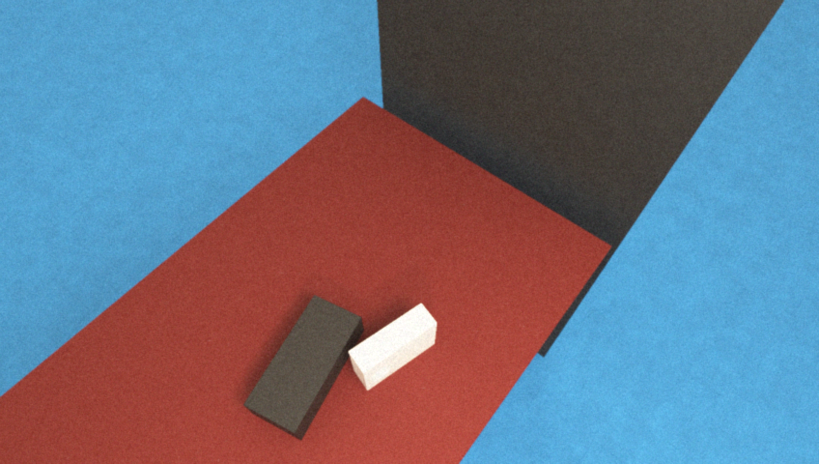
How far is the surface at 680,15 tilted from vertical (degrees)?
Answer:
0
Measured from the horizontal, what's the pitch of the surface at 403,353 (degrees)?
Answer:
90
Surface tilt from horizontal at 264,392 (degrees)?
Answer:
0
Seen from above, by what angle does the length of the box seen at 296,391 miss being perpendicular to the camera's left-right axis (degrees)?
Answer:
26
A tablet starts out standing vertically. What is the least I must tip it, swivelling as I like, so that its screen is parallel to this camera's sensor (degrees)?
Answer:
58
